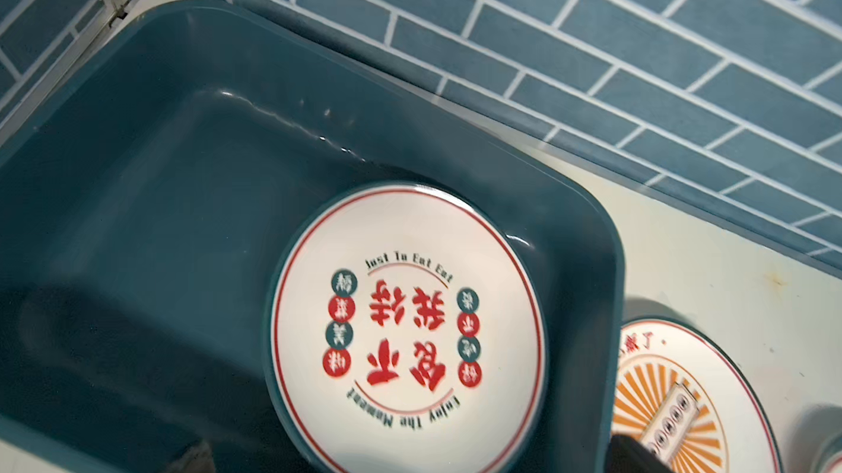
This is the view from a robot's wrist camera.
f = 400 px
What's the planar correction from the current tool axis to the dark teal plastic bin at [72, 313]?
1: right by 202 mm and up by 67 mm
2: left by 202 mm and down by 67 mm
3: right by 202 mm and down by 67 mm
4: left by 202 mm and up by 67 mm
2: left by 202 mm and down by 67 mm

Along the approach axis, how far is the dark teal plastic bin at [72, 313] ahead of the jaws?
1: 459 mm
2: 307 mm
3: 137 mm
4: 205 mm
3: 137 mm

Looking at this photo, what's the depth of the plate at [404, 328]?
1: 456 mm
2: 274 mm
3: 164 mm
2: 274 mm

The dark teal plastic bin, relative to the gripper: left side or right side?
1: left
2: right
1: left

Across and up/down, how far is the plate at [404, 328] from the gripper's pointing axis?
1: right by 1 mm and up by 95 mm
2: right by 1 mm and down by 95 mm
2: right by 1 mm and down by 95 mm

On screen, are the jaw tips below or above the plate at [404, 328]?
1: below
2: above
1: below

